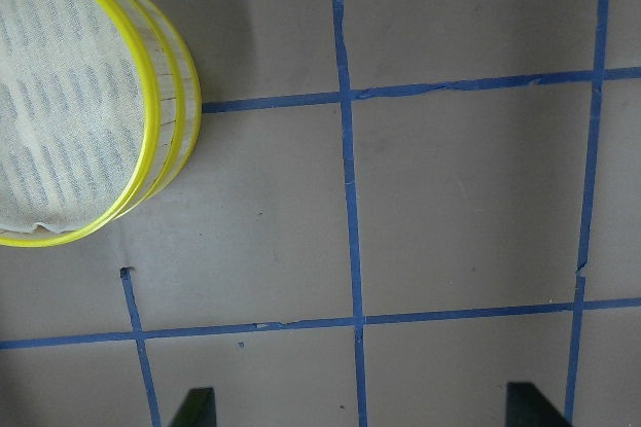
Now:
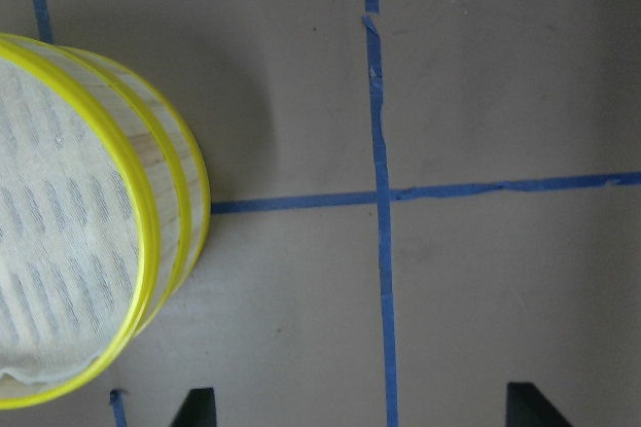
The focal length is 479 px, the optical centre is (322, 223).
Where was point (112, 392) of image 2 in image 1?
[122, 269]
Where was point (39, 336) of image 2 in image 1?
[64, 199]
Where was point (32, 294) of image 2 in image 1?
[59, 163]
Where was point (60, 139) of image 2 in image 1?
[80, 32]
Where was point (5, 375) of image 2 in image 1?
[39, 226]
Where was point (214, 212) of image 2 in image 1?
[205, 112]
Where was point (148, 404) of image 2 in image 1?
[153, 280]
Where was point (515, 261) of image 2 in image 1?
[456, 152]
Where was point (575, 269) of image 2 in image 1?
[506, 158]
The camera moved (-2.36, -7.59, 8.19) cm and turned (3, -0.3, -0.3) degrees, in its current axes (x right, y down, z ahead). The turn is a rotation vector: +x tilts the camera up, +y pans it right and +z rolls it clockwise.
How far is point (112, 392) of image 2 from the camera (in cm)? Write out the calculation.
Same point in image 1: (122, 269)
Lens distortion: small
Without the rotation = (122, 269) rotated by (-3, 0.3, 0.3) degrees = (123, 293)
Disparity in y = 293 - 392 = -99 px
Pixels from centre = 293 - 223 = 70 px
Depth = (focal length × move down - pixels from centre × move ahead) / disparity = (479 × (-7.59) - 70 × 8.19) / (-99) = (-3635.61 - 573.3) / (-99) = -4208.91 / (-99) = 42.5 cm
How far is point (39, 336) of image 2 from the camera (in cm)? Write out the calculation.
Same point in image 1: (64, 199)
Lens distortion: small
Without the rotation = (64, 199) rotated by (-3, 0.3, 0.3) degrees = (68, 223)
Disparity in y = 223 - 336 = -113 px
Pixels from centre = 223 - 223 = 0 px
Depth = (focal length × move down - pixels from centre × move ahead) / disparity = (479 × (-7.59) - 0 × 8.19) / (-113) = (-3635.61 - 0) / (-113) = -3635.61 / (-113) = 32.2 cm
